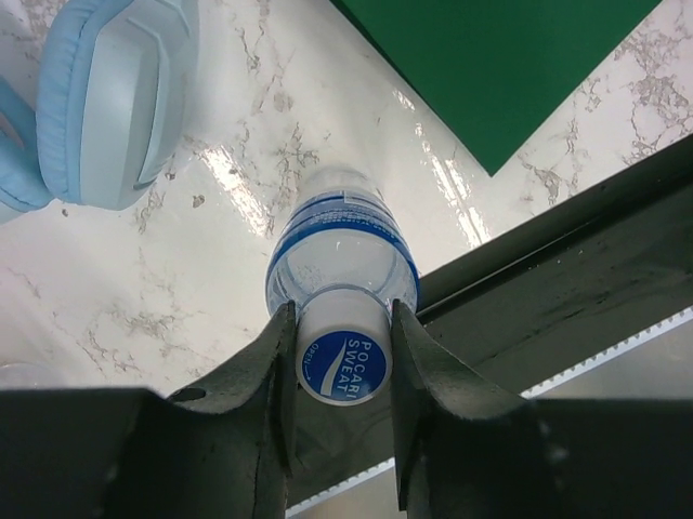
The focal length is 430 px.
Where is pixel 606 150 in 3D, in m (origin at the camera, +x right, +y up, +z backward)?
(0.197, 0.086, -0.325)

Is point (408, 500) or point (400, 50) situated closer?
point (408, 500)

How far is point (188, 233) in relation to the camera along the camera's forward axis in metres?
0.314

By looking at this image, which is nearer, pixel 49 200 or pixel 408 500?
pixel 408 500

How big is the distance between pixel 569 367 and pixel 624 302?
2.99 inches

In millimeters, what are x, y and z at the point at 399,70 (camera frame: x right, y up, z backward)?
(30, 121, -269)

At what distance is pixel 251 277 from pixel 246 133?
0.356 ft

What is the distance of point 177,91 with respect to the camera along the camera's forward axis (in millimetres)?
222

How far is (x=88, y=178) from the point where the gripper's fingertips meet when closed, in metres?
0.162

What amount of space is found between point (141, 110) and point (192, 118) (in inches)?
3.29

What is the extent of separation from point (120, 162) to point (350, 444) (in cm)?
30.8

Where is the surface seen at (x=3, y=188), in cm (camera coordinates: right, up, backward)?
(-18.4, 3.8, -22.1)

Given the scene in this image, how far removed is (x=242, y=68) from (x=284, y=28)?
0.038 metres

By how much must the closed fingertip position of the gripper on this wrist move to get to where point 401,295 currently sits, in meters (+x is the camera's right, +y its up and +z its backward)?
(0.019, 0.006, -0.006)

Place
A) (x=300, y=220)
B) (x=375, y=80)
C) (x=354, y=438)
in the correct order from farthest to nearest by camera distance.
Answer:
1. (x=354, y=438)
2. (x=375, y=80)
3. (x=300, y=220)

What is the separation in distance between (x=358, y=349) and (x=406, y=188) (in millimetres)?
216

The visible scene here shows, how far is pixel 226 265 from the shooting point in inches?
12.86

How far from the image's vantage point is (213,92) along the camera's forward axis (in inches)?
11.14

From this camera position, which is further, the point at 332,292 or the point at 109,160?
the point at 109,160

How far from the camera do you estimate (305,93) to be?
0.289 m

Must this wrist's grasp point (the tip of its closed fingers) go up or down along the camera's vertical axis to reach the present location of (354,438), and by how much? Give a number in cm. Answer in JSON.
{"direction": "down", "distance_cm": 14.6}

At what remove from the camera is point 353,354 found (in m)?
0.124

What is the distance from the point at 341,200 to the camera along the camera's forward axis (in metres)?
0.189

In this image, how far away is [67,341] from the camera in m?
0.335

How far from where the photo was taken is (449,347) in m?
0.370

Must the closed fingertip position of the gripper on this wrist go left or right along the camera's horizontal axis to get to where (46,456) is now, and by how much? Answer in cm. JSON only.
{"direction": "left", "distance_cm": 2.2}

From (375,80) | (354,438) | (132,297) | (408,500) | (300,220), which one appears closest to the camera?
(408,500)
